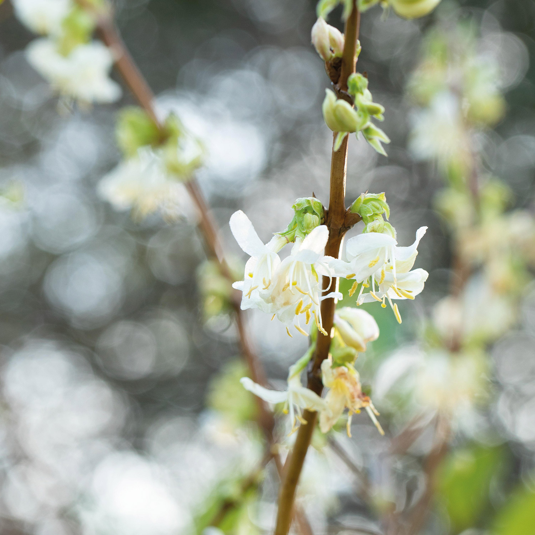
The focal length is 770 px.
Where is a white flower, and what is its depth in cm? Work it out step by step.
Location: (284, 276)
Opposite edges: (233, 214), (324, 331)
Apparent span = √((324 - 233)² + (331 - 214)²) = 148 px
Real span ≈ 2.8 cm
Depth = focal length × real span / apparent span = 770 × 2.8 / 148 = 14.6 cm
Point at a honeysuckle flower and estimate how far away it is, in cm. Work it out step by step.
Location: (302, 281)
Opposite edges: (289, 334), (316, 227)
Apparent span = √((316 - 289)² + (334 - 227)²) = 110 px
Real span ≈ 2.1 cm
Depth = focal length × real span / apparent span = 770 × 2.1 / 110 = 14.7 cm
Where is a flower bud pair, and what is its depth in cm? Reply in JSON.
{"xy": [327, 40], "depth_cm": 14.1}
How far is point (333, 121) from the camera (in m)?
0.14
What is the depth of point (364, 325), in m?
0.14
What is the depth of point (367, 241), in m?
0.14
